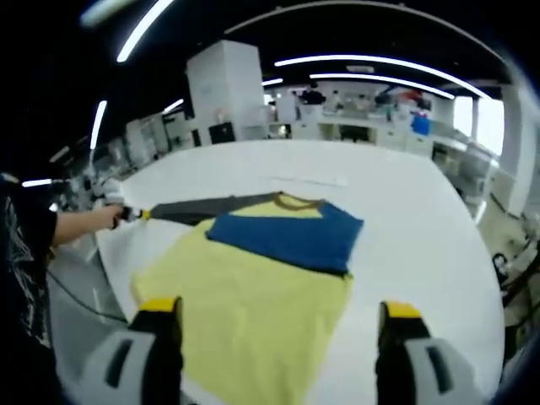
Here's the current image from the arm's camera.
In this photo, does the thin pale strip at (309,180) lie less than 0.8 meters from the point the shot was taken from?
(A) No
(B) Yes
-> (B)
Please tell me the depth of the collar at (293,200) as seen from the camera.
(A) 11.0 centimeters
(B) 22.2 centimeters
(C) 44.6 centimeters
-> (C)
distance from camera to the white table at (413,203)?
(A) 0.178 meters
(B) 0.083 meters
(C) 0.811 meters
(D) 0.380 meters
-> (D)
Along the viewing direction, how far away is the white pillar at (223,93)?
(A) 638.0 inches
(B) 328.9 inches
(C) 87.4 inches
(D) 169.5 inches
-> (C)
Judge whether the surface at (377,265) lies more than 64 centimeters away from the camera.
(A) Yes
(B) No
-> (B)
